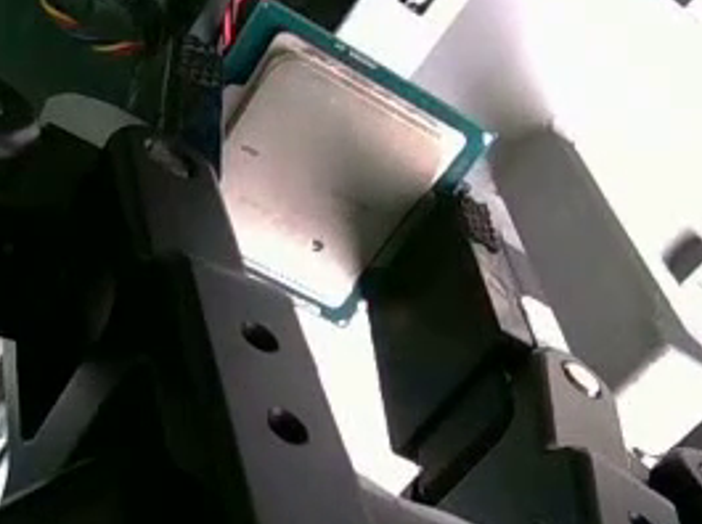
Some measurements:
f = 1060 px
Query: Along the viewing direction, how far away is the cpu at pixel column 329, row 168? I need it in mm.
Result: 152 millimetres.
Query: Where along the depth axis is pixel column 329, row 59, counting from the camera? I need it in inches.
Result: 5.7 inches.
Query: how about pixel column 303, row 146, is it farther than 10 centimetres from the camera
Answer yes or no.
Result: Yes.
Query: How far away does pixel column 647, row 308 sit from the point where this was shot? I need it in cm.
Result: 29.1 centimetres.
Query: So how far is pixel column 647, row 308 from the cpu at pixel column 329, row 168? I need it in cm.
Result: 16.3 centimetres.
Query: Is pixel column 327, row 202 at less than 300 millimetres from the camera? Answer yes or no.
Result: Yes.
